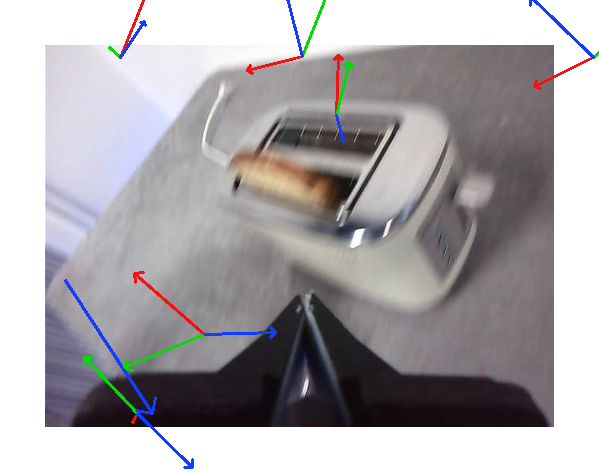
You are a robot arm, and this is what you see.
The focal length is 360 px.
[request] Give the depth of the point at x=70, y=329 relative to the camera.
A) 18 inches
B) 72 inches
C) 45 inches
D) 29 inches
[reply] D)
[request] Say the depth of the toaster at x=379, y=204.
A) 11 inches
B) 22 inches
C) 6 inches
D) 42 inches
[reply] A)
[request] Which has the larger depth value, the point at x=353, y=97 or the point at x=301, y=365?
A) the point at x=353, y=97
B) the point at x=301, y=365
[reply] A)
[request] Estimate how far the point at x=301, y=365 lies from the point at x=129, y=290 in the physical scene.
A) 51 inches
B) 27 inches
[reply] B)
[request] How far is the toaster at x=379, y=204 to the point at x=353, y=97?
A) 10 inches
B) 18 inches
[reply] B)
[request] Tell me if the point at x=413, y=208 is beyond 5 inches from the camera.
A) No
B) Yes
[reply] B)
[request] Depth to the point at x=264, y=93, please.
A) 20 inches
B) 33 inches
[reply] B)
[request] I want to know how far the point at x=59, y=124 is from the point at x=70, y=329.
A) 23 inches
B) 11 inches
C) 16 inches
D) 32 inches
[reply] D)
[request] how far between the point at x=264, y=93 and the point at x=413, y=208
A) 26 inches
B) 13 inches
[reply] A)
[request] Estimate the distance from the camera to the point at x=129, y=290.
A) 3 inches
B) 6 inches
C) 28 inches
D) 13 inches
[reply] C)
